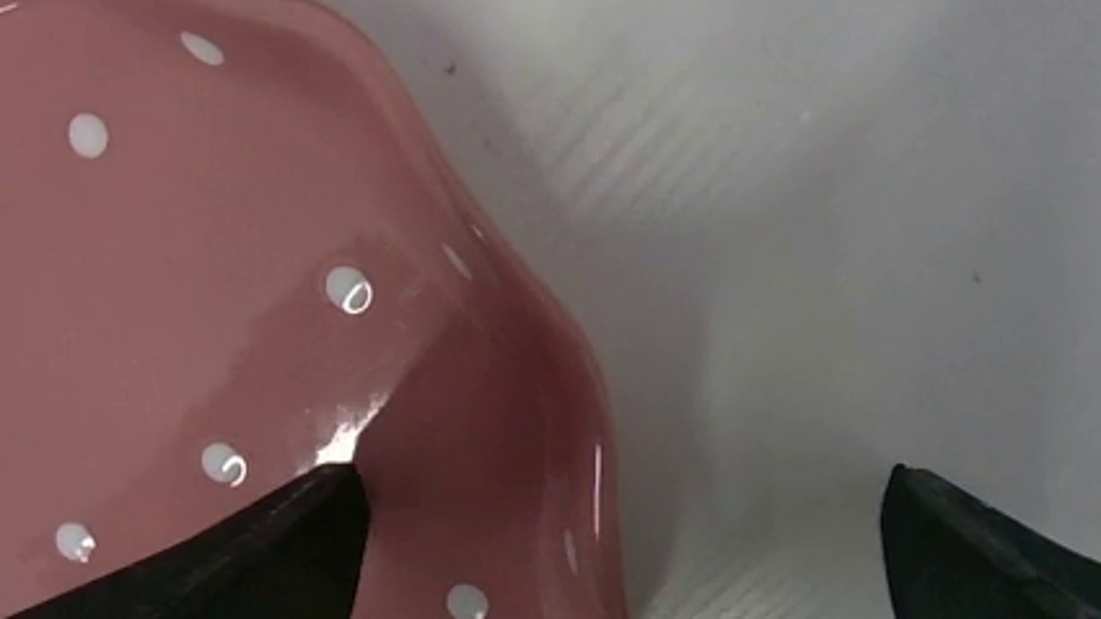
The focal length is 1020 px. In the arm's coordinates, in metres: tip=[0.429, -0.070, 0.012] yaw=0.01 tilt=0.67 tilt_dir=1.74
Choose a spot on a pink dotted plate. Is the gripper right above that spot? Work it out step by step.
Pink dotted plate: at (146, 252)
Where the gripper would land: (618, 488)
Gap right in the picture ≈ -0.070 m
Gap up in the picture ≈ 0.034 m
Picture right, in the arm's axes = (cos(yaw), sin(yaw)) = (cos(0.01), sin(0.01)) = (1.000, 0.010)
Picture up, in the arm's axes = (-sin(yaw), cos(yaw)) = (-0.010, 1.000)
Move = gap right × picture right + gap up × picture up = -0.070 × (1.000, 0.010) + 0.034 × (-0.010, 1.000) = (-0.070, 0.033) m
Target = tip + move = (0.429, -0.070) + (-0.070, 0.033) = (0.359, -0.037) m
Distance to move = √((-0.070)² + 0.033²) = 0.077 m
Lined up (within 0.02 m)? 0.077 ≥ 0.02, so no
